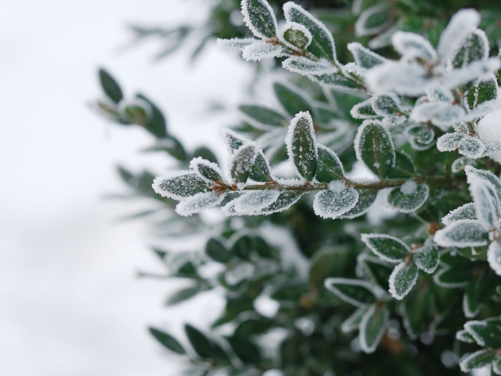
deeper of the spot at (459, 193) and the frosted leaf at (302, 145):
The spot at (459, 193)
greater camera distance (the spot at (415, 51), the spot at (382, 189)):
The spot at (382, 189)
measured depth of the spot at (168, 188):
191 millimeters
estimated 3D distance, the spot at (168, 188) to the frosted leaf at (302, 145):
39 millimeters
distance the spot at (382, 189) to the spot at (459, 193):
34 millimeters
